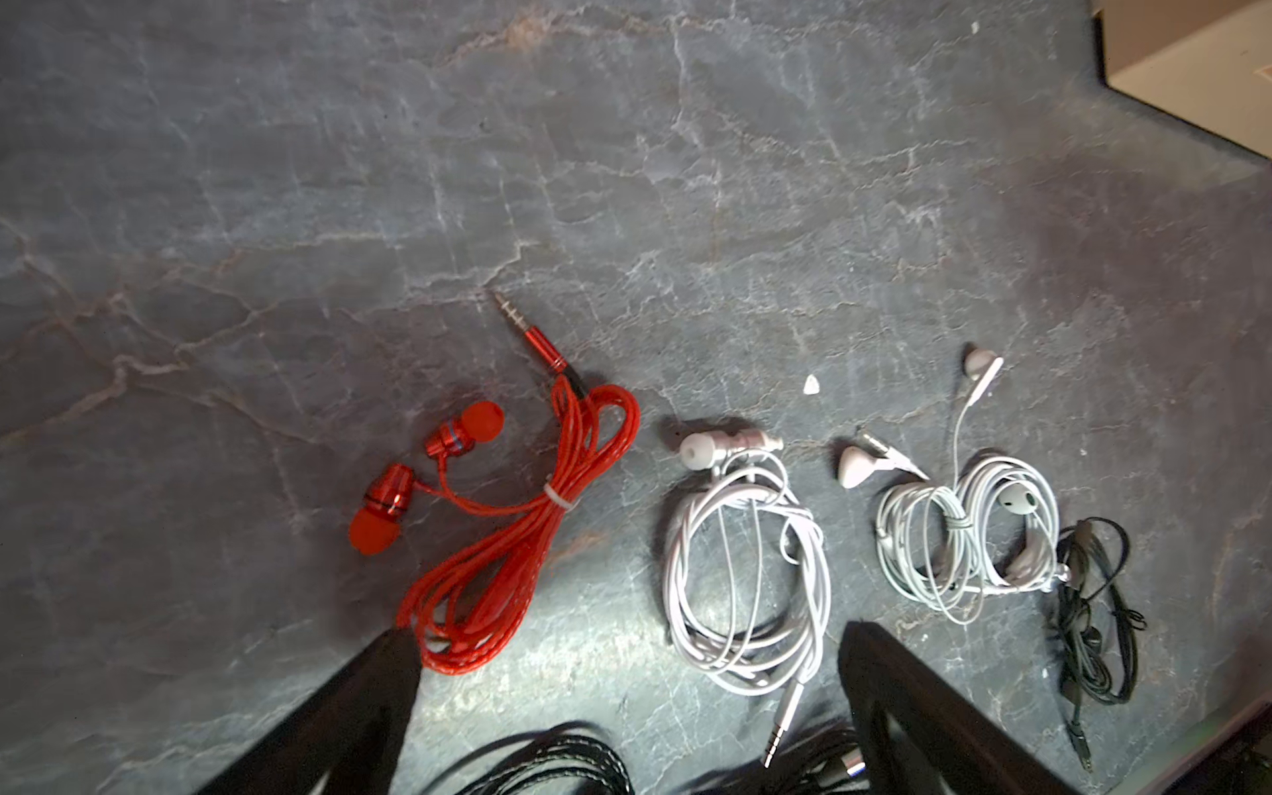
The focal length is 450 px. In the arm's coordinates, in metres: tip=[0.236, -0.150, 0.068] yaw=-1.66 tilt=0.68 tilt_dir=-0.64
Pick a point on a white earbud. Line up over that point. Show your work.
White earbud: pixel (704, 448)
Spot straight below the gripper: (562, 570)
Gap right in the picture: about 0.047 m
Gap up in the picture: about 0.038 m
Picture right, in the arm's axes = (cos(yaw), sin(yaw)) = (cos(-1.66), sin(-1.66)) = (-0.089, -0.996)
Picture up, in the arm's axes = (-sin(yaw), cos(yaw)) = (0.996, -0.089)
Move = gap right * picture right + gap up * picture up = 0.047 * (-0.089, -0.996) + 0.038 * (0.996, -0.089) = (0.034, -0.050) m
Goal = tip + move = (0.236, -0.150) + (0.034, -0.050) = (0.270, -0.200) m
Length of the move = sqrt(0.034^2 + (-0.050)^2) = 0.060 m
Lined up before moving (within 0.02 m)? 0.060 >= 0.02, so no
